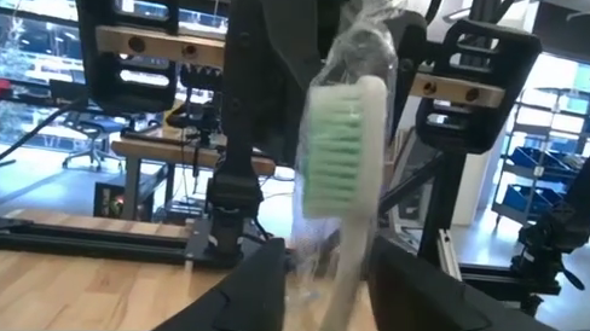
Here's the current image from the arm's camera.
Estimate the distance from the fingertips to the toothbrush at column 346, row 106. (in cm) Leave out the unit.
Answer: 4.1
